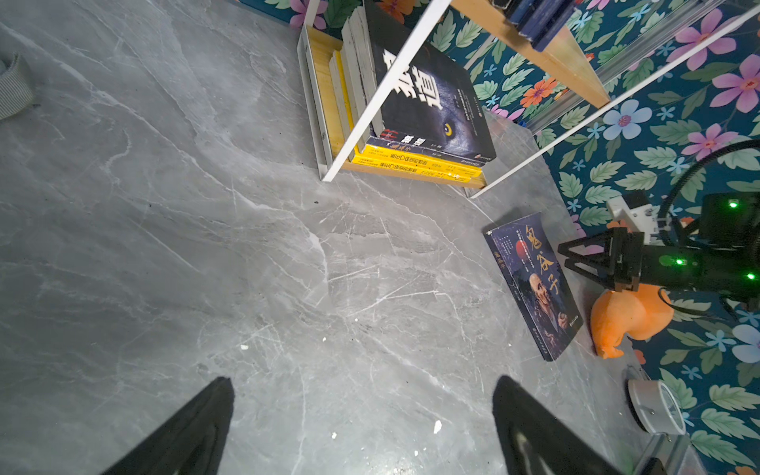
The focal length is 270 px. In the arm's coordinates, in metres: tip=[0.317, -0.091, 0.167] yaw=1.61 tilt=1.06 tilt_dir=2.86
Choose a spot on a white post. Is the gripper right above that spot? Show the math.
White post: at (420, 32)
Spot straight below the gripper: (265, 398)
Offset right in the image: about 0.024 m
Offset up in the image: about 0.191 m
Image right, in the arm's axes = (cos(yaw), sin(yaw)) = (cos(1.61), sin(1.61)) = (-0.039, 0.999)
Image up, in the arm's axes = (-sin(yaw), cos(yaw)) = (-0.999, -0.039)
Move = offset right * image right + offset up * image up = 0.024 * (-0.039, 0.999) + 0.191 * (-0.999, -0.039) = (-0.192, 0.017) m
Goal = tip + move = (0.317, -0.091) + (-0.192, 0.017) = (0.125, -0.074) m
Distance to move = sqrt((-0.192)^2 + 0.017^2) = 0.193 m
Lined up (within 0.02 m)? 0.193 >= 0.02, so no
